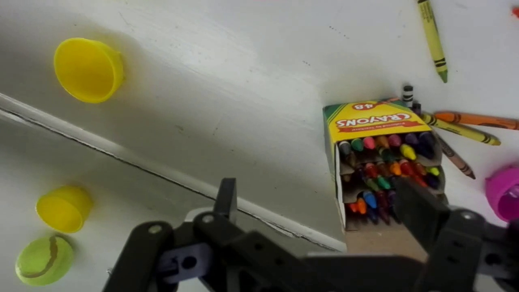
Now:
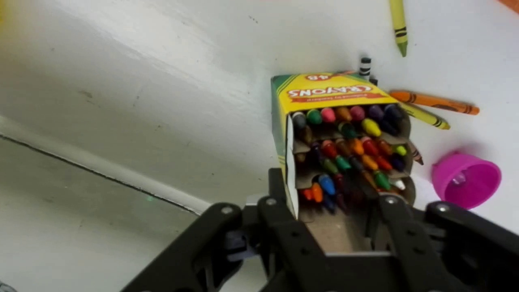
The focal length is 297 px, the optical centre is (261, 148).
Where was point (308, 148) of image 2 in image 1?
[352, 170]
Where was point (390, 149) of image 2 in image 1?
[424, 170]
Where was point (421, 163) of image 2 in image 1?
[473, 177]
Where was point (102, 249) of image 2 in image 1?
hidden
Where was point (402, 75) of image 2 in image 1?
[445, 98]
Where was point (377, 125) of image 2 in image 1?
[413, 149]
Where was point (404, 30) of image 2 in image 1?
[443, 60]
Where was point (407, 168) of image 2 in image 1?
[441, 186]
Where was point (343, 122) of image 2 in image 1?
[383, 148]
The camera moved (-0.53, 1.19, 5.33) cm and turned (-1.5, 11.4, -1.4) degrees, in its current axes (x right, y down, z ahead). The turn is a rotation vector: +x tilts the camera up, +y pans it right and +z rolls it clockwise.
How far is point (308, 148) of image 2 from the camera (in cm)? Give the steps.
Match in image 1: (352, 170)
Lens distortion: small
With the camera's turn undone = (352, 170) rotated by (1.5, -11.4, 1.4) degrees = (290, 163)
Parallax in x = 290 - 308 = -18 px
Pixels from centre = 290 - 261 = 29 px
Depth = (focal length * move right - pixels from centre * move ahead) / parallax = (297 * (-0.53) - 29 * 5.33) / (-18) = (-157.41 - 154.57) / (-18) = -311.98 / (-18) = 17.3 cm
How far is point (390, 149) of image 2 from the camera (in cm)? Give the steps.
Match in image 1: (424, 170)
Lens distortion: small
With the camera's turn undone = (424, 170) rotated by (1.5, -11.4, 1.4) degrees = (353, 164)
Parallax in x = 353 - 390 = -37 px
Pixels from centre = 353 - 261 = 92 px
Depth = (focal length * move right - pixels from centre * move ahead) / parallax = (297 * (-0.53) - 92 * 5.33) / (-37) = (-157.41 - 490.36) / (-37) = -647.77 / (-37) = 17.5 cm
